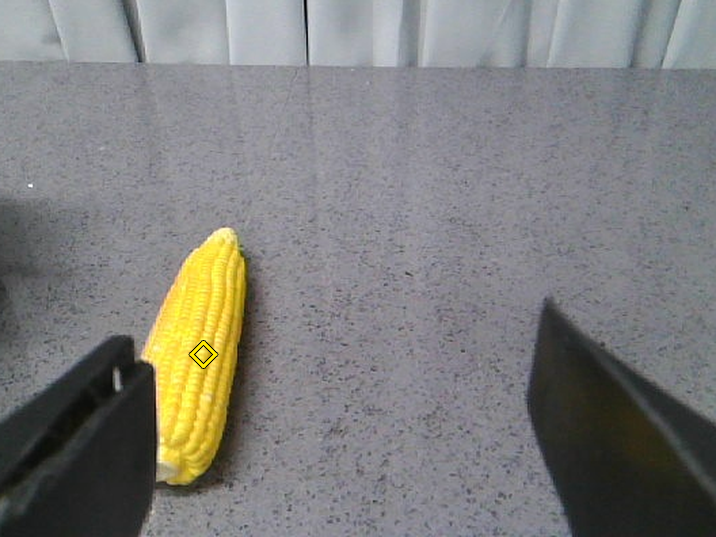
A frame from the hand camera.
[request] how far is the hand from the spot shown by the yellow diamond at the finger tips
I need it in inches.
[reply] About 9.4 in.
